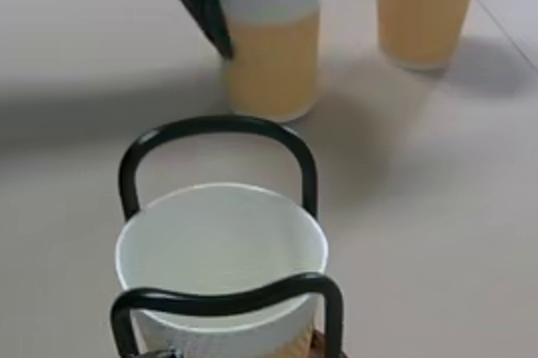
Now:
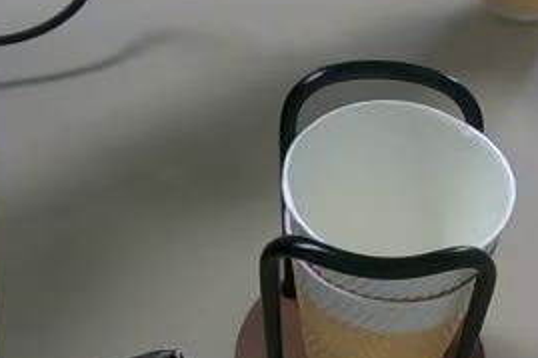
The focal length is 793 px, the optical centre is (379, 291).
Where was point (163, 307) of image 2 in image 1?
[54, 350]
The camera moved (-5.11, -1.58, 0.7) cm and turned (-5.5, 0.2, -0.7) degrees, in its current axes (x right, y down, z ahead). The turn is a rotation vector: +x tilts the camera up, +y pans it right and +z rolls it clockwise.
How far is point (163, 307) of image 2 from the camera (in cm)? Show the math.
Match in image 1: (54, 350)
Lens distortion: small
With the camera's turn undone = (54, 350) rotated by (5.5, -0.2, 0.7) degrees = (51, 270)
Shift in x = 51 − 163 = -112 px
Pixels from centre = 51 − 379 = -328 px
Depth = (focal length × move right − pixels from centre × move ahead) ÷ shift = (793 × (-5.11) − (-328) × 0.7) ÷ (-112) = (-4052.23 − (-229.6)) ÷ (-112) = -3822.63 ÷ (-112) = 34.1 cm
